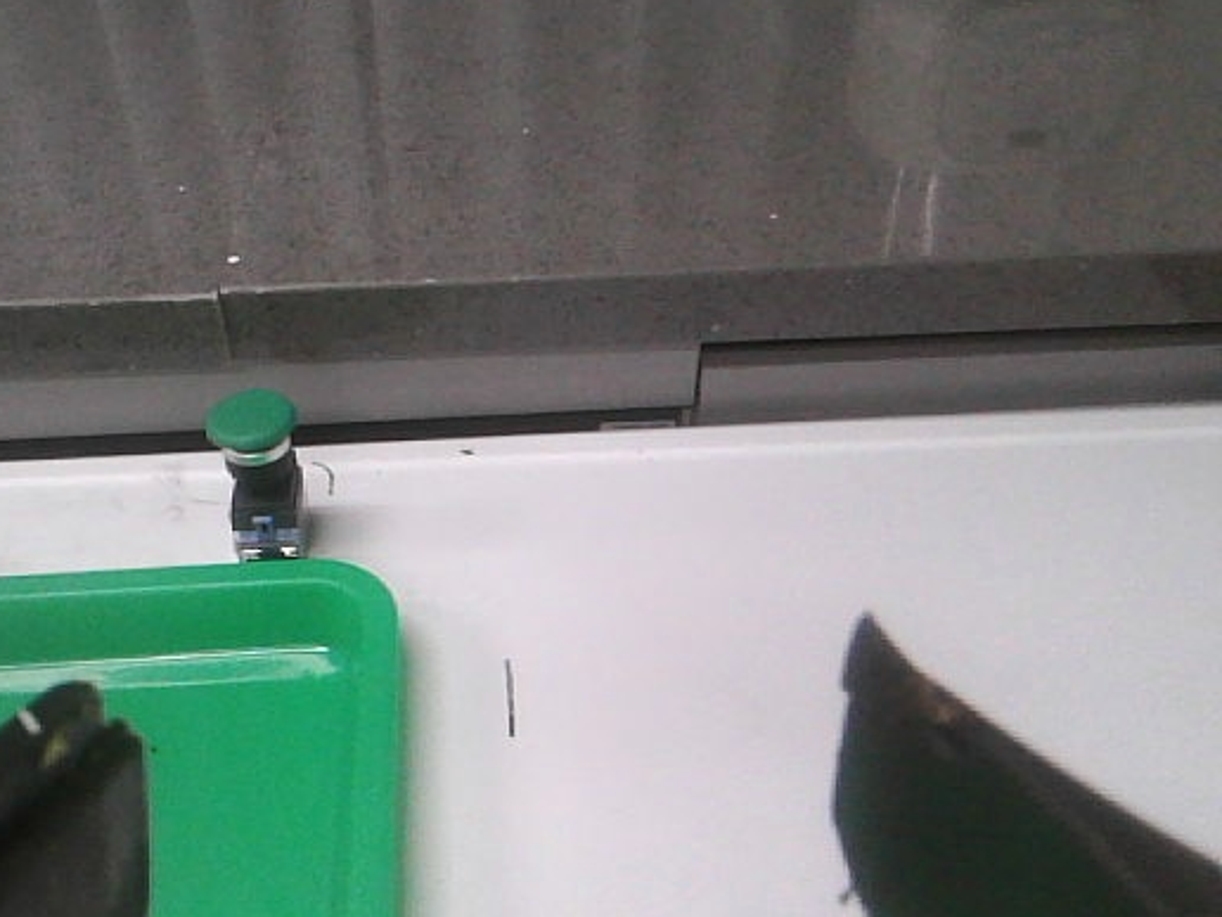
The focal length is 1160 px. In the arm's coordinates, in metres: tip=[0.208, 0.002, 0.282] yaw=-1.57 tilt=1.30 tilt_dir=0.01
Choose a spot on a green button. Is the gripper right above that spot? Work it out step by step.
Green button: pixel (256, 418)
Going straight down, the gripper lands: below the picture
Offset right in the picture ~ -0.102 m
Offset up in the picture ~ 0.326 m
Picture right, in the arm's axes = (cos(yaw), sin(yaw)) = (cos(-1.57), sin(-1.57)) = (0.001, -1.000)
Picture up, in the arm's axes = (-sin(yaw), cos(yaw)) = (1.000, 0.001)
Move = offset right * picture right + offset up * picture up = -0.102 * (0.001, -1.000) + 0.326 * (1.000, 0.001) = (0.326, 0.102) m
Goal = tip + move = (0.208, 0.002) + (0.326, 0.102) = (0.534, 0.104) m
Distance to move = sqrt(0.326**2 + 0.102**2) = 0.342 m
Lined up (within 0.02 m)? 0.342 >= 0.02, so no
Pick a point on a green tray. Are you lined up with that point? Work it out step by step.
Green tray: pixel (256, 671)
Going straight down, the gripper lands: below the picture
Offset right in the picture ~ -0.107 m
Offset up in the picture ~ 0.254 m
Picture right, in the arm's axes = (cos(yaw), sin(yaw)) = (cos(-1.57), sin(-1.57)) = (0.001, -1.000)
Picture up, in the arm's axes = (-sin(yaw), cos(yaw)) = (1.000, 0.001)
Move = offset right * picture right + offset up * picture up = -0.107 * (0.001, -1.000) + 0.254 * (1.000, 0.001) = (0.254, 0.107) m
Goal = tip + move = (0.208, 0.002) + (0.254, 0.107) = (0.462, 0.109) m
Distance to move = sqrt(0.254**2 + 0.107**2) = 0.276 m
Lined up (within 0.02 m)? 0.276 >= 0.02, so no
